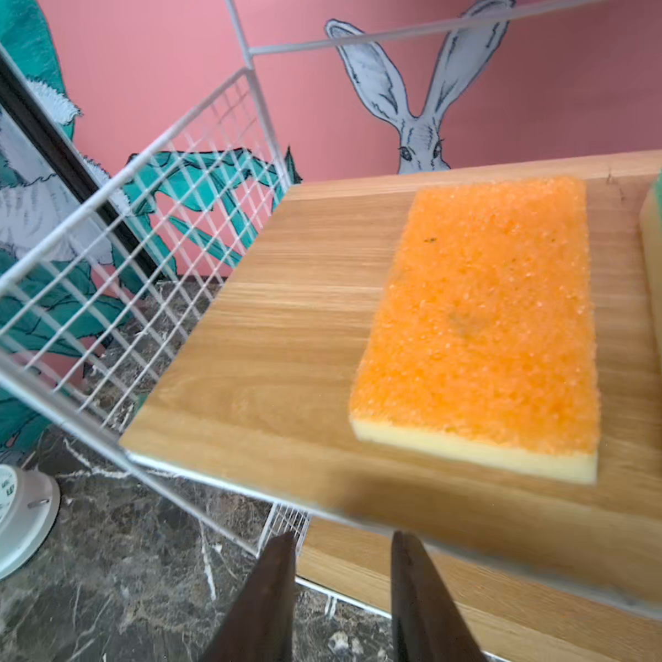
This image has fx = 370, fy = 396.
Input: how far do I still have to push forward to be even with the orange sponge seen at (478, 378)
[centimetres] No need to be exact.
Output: 3 cm.
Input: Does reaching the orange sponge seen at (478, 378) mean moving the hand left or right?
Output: Right.
